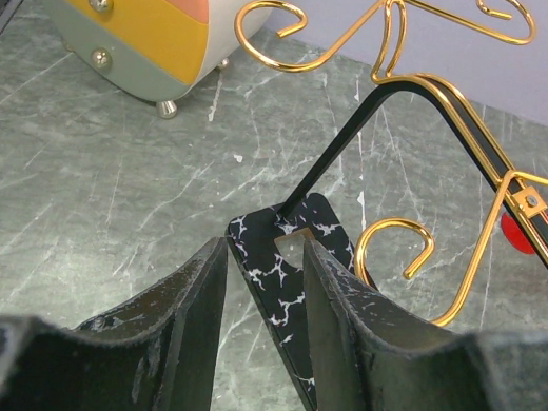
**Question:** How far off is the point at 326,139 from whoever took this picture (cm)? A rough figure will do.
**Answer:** Close to 60 cm.

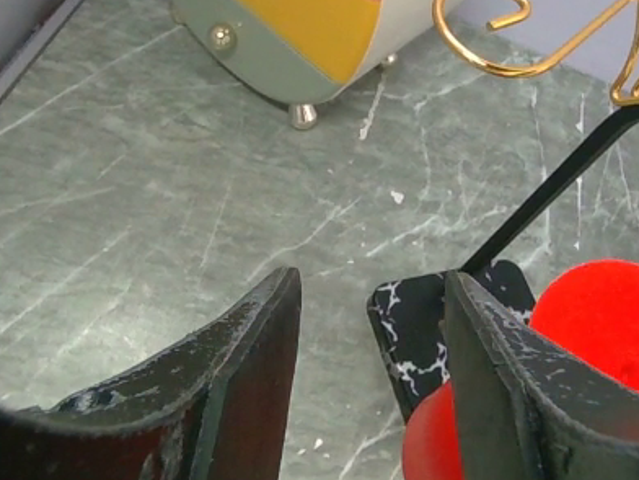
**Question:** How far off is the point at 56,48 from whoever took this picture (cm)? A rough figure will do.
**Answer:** Close to 55 cm.

